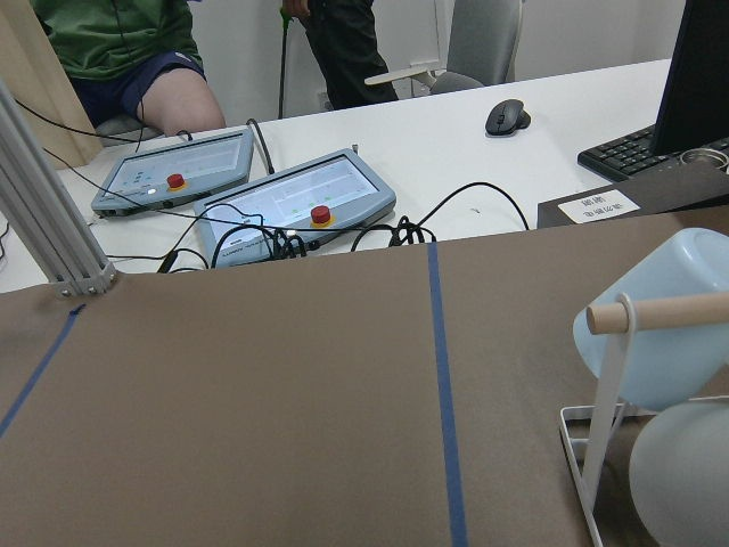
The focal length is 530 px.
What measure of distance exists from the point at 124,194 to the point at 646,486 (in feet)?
3.199

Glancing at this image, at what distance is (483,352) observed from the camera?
17.61 inches

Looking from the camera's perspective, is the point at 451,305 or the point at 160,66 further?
the point at 160,66

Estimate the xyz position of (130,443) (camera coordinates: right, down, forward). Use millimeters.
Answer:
(-195, 143, 436)

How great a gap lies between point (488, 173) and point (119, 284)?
58.1 centimetres

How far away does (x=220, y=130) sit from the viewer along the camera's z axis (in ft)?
3.946

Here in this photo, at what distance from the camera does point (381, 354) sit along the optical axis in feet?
1.524

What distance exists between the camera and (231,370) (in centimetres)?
48.0

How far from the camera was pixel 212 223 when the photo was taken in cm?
84.2

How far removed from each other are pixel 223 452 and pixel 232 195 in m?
0.573

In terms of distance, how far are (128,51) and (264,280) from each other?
113.4 cm

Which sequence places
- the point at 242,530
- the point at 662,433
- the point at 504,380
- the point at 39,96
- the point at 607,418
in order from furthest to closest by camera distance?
1. the point at 39,96
2. the point at 504,380
3. the point at 242,530
4. the point at 607,418
5. the point at 662,433

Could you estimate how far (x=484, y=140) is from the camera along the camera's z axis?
0.965 m

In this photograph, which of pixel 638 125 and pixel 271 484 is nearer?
pixel 271 484

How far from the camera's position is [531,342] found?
1.467 feet

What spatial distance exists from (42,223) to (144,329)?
151 mm

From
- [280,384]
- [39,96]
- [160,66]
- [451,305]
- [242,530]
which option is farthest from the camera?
[160,66]

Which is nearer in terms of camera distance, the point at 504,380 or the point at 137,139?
the point at 504,380

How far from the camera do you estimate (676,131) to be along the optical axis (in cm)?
55.9

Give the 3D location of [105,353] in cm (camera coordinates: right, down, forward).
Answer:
(-26.1, 8.2, 52.8)

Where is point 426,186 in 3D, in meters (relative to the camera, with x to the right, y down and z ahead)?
(0.101, -0.142, 0.875)

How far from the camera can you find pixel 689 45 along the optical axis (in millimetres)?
497

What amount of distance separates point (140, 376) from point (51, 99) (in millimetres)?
925
